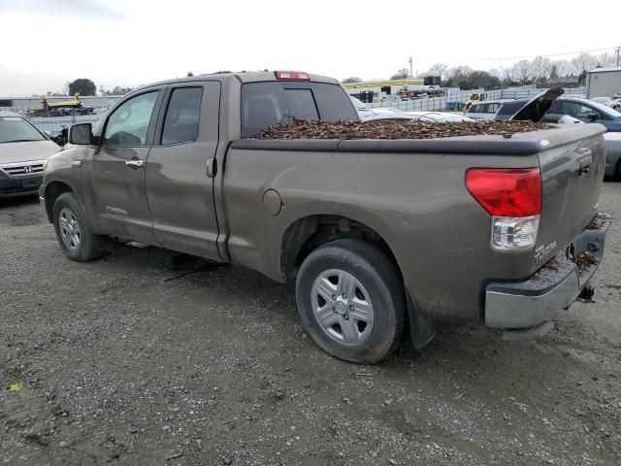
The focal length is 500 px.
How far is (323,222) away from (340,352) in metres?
0.88

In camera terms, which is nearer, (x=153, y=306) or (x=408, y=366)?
(x=408, y=366)

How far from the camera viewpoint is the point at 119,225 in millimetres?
4949

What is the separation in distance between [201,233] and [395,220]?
73.8 inches

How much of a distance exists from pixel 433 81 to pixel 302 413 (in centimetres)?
7254

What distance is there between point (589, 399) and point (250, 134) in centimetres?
292

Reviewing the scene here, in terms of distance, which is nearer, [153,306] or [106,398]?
[106,398]

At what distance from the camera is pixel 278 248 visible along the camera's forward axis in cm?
358

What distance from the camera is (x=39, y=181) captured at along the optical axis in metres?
9.50

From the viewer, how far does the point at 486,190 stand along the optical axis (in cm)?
251

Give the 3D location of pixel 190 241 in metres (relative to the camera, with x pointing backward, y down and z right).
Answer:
(-4.22, 0.07, -1.00)

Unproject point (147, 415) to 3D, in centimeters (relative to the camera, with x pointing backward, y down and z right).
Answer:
(-293, 106, -94)

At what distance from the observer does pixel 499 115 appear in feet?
42.7

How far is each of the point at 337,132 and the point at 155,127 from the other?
6.02ft

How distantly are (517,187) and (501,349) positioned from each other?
155cm

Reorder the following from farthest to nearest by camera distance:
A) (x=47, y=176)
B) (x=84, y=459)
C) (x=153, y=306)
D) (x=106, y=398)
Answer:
1. (x=47, y=176)
2. (x=153, y=306)
3. (x=106, y=398)
4. (x=84, y=459)

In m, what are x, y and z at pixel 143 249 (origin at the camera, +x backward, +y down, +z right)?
(-6.23, 0.20, -2.07)

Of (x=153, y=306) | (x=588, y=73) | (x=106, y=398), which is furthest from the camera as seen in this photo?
(x=588, y=73)

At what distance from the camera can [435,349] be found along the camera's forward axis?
3.58 meters

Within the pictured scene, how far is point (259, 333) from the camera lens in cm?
390

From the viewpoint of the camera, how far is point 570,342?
142 inches

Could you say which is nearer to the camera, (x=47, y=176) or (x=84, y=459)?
(x=84, y=459)

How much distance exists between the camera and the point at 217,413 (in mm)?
2930
